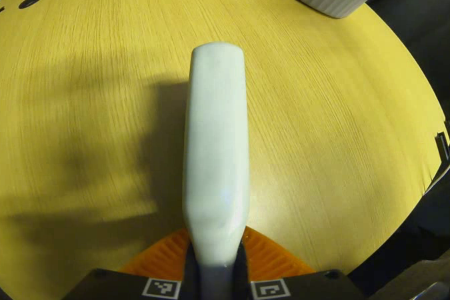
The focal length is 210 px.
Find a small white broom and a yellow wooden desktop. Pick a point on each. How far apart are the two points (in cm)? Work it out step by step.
Small white broom: pixel (217, 140), depth ~ 11.1 cm
Yellow wooden desktop: pixel (54, 87), depth ~ 17.6 cm
Difference in the image plane ~ 18.1 cm
Depth difference = 17.6 - 11.1 = 6.5 cm
Straight-line distance = sqrt(difference in the image plane**2 + depth difference**2) = sqrt(18.1**2 + 6.5**2) = 19.2 cm
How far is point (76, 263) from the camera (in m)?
0.135
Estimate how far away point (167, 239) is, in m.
0.114
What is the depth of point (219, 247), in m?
0.095
